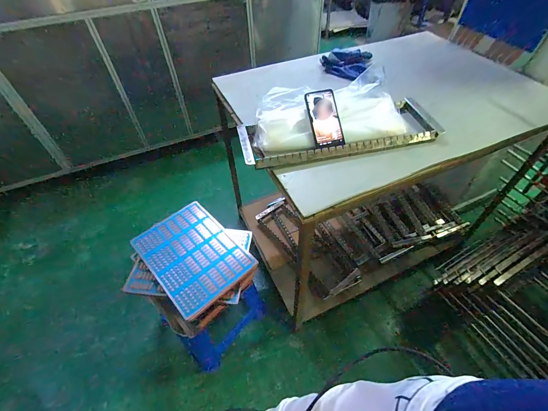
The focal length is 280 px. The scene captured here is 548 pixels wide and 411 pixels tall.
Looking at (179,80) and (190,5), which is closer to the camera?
(190,5)

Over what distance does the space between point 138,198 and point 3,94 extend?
2.621 ft

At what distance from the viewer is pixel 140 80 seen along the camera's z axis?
1.575 metres

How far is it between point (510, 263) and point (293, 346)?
867 millimetres

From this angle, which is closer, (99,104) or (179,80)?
(99,104)

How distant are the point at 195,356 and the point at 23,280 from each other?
98.8 cm

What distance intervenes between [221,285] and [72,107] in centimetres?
138.3

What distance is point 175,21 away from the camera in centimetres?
151.4

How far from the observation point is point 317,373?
1.137 m

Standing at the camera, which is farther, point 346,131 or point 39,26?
point 39,26

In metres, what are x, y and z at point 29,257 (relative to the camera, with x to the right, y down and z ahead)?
(-1.292, 0.277, 1.473)

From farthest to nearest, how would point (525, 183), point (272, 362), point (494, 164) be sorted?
point (494, 164) → point (525, 183) → point (272, 362)

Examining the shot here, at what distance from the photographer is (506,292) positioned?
920mm

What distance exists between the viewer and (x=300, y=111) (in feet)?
2.469

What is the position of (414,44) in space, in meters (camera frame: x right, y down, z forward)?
(0.642, -0.735, 1.274)

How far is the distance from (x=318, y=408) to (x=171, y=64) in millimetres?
1784

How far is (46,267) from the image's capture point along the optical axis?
4.862ft

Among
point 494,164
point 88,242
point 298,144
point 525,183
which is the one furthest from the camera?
point 88,242

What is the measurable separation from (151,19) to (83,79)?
46.8 cm

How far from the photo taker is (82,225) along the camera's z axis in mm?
1639

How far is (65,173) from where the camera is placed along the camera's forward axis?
5.319 ft

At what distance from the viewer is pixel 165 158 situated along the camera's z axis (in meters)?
1.831

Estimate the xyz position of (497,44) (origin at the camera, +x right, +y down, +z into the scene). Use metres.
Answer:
(0.905, -0.652, 1.130)
